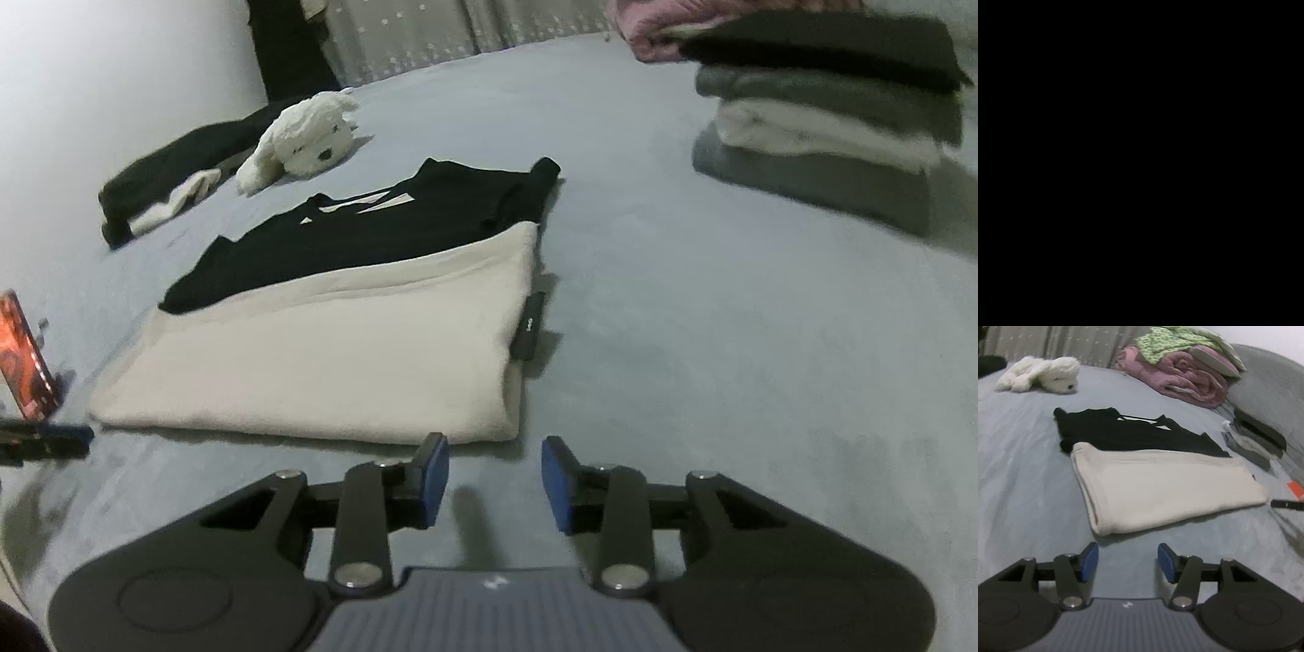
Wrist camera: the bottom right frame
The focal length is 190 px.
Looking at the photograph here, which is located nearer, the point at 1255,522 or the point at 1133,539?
the point at 1133,539

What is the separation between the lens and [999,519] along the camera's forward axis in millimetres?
134

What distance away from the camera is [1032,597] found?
2.00 inches

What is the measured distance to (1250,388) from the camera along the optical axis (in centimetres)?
93.7

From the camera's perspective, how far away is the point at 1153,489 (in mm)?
245

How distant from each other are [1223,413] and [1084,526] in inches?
48.45

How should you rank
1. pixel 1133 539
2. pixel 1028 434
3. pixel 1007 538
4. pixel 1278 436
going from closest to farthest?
pixel 1007 538, pixel 1133 539, pixel 1028 434, pixel 1278 436

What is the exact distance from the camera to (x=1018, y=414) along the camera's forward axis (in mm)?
294

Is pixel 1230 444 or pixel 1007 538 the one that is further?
pixel 1230 444

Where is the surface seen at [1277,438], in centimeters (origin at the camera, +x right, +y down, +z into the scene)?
(48.7, -18.6, 52.0)

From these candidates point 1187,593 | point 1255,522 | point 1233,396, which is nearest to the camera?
point 1187,593

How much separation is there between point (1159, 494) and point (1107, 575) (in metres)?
0.131

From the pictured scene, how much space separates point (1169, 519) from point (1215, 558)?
0.072 metres

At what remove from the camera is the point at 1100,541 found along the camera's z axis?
0.537 ft

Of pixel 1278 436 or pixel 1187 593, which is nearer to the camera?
pixel 1187 593

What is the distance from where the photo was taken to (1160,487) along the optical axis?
0.254 metres

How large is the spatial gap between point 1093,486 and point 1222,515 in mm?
190

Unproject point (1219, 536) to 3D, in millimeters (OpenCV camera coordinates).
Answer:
(103, 59, 224)

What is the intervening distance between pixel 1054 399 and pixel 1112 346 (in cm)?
212.4

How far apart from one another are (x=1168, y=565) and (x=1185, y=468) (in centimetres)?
23.9

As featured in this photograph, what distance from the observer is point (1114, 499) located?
203 millimetres

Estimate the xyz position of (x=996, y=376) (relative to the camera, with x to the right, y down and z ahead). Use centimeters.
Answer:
(-61.2, -51.8, 52.3)

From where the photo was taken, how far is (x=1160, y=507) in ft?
0.733
